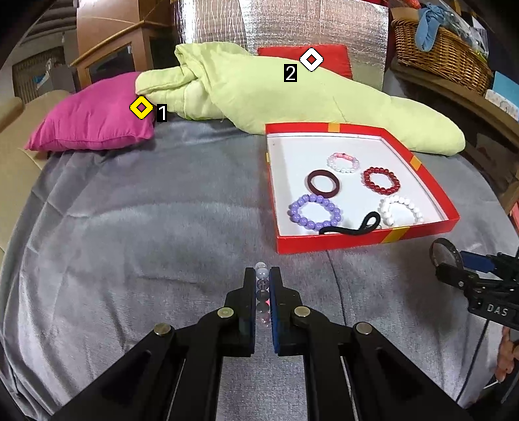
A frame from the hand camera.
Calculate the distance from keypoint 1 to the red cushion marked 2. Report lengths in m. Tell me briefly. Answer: ~0.716 meters
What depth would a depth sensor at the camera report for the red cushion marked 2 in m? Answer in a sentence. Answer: It's roughly 0.671 meters from the lens.
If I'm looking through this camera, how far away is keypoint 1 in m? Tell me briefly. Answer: Roughly 0.361 meters from the viewpoint.
